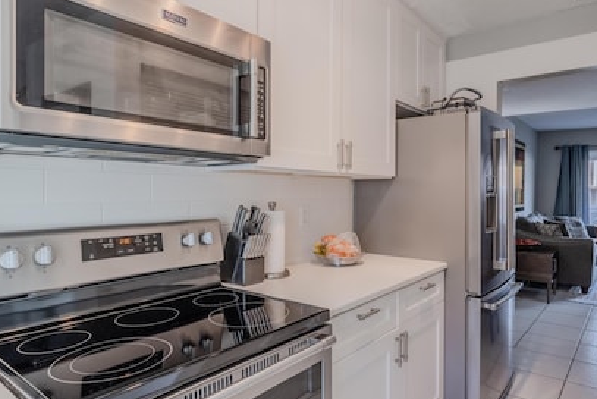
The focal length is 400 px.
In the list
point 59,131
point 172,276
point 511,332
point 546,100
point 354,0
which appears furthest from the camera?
point 546,100

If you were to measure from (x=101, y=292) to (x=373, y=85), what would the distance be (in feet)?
5.01

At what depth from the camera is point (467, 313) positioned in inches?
79.6

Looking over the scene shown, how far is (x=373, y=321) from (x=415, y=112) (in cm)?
144

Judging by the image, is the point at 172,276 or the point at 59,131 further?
the point at 172,276

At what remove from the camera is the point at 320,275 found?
1847mm

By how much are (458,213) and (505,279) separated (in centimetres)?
62

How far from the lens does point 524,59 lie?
8.33 feet

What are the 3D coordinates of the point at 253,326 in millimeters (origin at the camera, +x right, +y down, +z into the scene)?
(-122, 362, 1183)

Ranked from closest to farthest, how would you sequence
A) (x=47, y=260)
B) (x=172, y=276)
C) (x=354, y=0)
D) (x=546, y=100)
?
(x=47, y=260) → (x=172, y=276) → (x=354, y=0) → (x=546, y=100)

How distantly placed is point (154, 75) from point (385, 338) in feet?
4.16

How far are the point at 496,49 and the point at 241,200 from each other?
6.86 feet

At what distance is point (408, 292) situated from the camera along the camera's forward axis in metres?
1.79

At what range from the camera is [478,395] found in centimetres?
202

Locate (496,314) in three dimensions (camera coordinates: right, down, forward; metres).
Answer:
(1.09, 0.63, 2.10)

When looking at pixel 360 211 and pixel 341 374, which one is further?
pixel 360 211

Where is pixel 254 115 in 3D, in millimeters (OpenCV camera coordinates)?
(-136, -277, 1349)

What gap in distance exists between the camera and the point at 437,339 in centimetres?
204

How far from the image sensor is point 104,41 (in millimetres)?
1074

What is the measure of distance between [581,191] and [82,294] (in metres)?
8.18

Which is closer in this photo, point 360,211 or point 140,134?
point 140,134

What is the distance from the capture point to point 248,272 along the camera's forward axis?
167 cm

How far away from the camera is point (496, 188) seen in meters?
2.12
